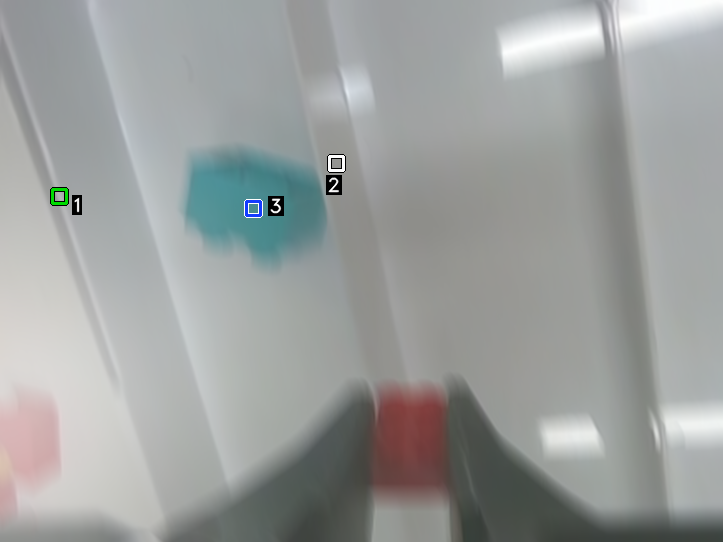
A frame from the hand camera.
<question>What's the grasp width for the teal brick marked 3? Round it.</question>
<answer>4 cm.</answer>
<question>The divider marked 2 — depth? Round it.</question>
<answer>21 cm.</answer>
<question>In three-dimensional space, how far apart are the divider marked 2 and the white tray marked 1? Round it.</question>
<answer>8 cm.</answer>
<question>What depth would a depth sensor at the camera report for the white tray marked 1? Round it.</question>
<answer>20 cm.</answer>
